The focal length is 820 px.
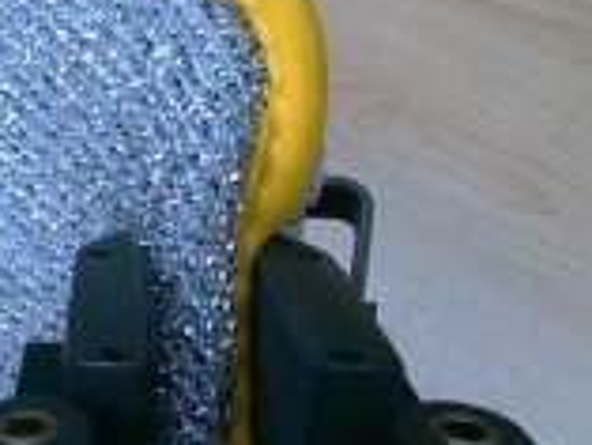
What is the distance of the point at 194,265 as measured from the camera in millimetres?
94

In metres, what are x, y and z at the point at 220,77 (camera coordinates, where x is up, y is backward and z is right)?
(0.017, -0.096, -0.009)

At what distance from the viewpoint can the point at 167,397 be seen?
0.303 feet

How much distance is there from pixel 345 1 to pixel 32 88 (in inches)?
8.17

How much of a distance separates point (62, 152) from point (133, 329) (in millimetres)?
30

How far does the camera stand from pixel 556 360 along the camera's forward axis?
0.22m

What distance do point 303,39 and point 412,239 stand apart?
0.15 meters

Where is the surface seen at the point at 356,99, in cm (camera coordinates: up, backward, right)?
(3.8, -26.9, 1.7)

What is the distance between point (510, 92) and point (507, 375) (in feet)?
0.30

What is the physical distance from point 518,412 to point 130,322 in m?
0.16

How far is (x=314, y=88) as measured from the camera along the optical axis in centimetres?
10.0

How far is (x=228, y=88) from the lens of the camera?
0.10m

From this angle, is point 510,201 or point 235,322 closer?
point 235,322

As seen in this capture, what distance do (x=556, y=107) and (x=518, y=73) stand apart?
0.054 ft

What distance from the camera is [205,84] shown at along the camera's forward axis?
0.313 ft

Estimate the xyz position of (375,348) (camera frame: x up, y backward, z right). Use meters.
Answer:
(-0.012, -0.078, 0.007)

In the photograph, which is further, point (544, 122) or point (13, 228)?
point (544, 122)

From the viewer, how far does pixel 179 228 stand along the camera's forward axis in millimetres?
94

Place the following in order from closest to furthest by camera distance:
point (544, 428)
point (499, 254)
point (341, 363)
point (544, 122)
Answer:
point (341, 363) → point (544, 428) → point (499, 254) → point (544, 122)

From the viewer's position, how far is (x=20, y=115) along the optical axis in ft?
0.32

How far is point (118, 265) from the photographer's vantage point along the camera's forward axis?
8.7 cm

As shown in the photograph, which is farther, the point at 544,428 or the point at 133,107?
the point at 544,428

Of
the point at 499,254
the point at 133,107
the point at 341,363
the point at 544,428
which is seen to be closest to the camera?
the point at 341,363
